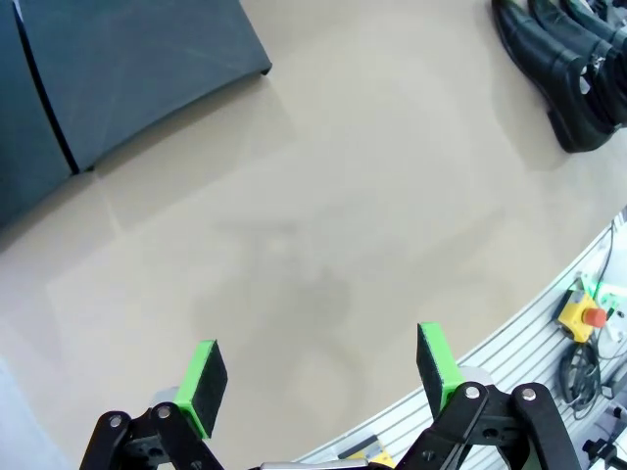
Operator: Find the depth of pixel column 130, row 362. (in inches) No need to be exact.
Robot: Estimated at 13 inches.
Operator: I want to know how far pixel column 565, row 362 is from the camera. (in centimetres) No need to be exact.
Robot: 57 centimetres from the camera.
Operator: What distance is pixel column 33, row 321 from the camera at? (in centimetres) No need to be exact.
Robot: It's 32 centimetres away.
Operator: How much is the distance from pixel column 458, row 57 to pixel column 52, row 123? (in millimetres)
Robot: 492 millimetres or so.
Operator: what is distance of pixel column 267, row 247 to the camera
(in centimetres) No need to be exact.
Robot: Roughly 37 centimetres from the viewpoint.
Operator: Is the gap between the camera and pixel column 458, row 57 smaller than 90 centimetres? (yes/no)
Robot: Yes
